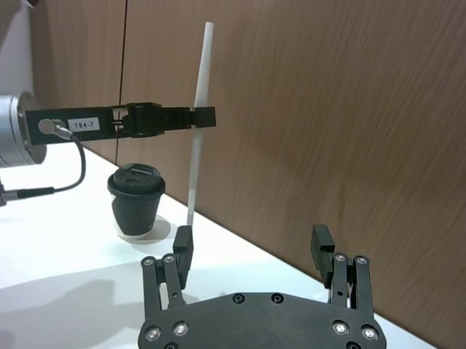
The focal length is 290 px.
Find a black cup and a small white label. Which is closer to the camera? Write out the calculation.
Black cup: at (136, 185), depth ~ 42.6 cm
Small white label: at (89, 123), depth ~ 21.1 cm
Depths: 21.1 < 42.6
Closer to the camera: small white label
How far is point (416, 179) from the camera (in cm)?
37.1
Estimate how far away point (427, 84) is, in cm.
33.9
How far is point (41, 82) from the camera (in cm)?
79.2
